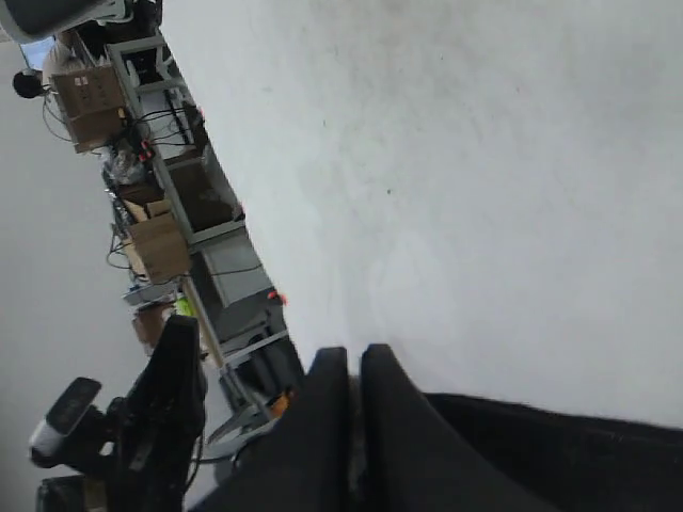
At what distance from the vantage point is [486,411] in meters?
0.333

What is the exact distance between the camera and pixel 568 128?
21.7 centimetres

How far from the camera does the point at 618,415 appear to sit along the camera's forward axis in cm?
25.1

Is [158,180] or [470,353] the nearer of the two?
[470,353]

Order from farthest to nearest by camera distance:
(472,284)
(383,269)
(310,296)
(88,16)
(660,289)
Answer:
(88,16) → (310,296) → (383,269) → (472,284) → (660,289)

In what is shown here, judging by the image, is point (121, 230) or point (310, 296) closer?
point (310, 296)

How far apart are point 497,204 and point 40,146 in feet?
11.679

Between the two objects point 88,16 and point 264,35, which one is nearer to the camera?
point 264,35

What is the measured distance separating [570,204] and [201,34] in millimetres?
593

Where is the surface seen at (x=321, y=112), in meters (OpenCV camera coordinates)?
(-0.021, -0.101, 0.436)

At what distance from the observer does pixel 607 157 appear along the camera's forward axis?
205 millimetres

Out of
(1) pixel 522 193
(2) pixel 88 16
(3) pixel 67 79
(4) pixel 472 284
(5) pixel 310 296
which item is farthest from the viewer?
(3) pixel 67 79

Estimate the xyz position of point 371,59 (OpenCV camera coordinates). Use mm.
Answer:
(16, -112, 338)

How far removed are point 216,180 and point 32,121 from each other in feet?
4.957

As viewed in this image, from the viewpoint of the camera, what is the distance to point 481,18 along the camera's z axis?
24.0 cm

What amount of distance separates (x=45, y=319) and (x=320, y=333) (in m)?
3.085

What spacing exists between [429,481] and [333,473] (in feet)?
0.047

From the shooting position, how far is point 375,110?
356mm

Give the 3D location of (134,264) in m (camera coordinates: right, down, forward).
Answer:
(-0.949, 0.138, 2.359)

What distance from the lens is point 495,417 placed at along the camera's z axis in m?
0.326

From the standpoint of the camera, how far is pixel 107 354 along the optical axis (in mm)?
3275

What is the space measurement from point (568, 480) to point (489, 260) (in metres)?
0.122

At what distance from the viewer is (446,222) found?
325 mm
